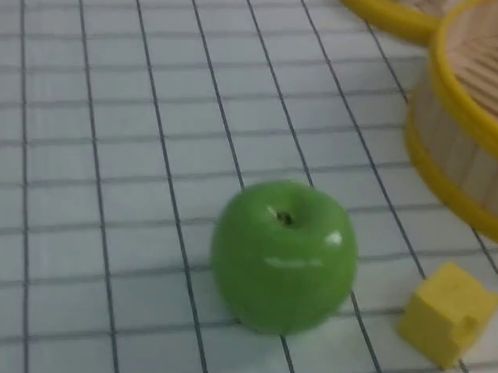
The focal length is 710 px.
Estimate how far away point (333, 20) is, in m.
0.620
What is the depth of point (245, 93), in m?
0.542
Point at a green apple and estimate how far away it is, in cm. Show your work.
Location: (283, 242)
Edges: (283, 181), (283, 333)
Size in pixels = 333 - 181 = 152 px
Physical size ≈ 8.2 cm
Depth = focal length × physical size / size in pixels = 710 × 8.2 / 152 = 38.3 cm
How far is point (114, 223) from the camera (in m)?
0.446
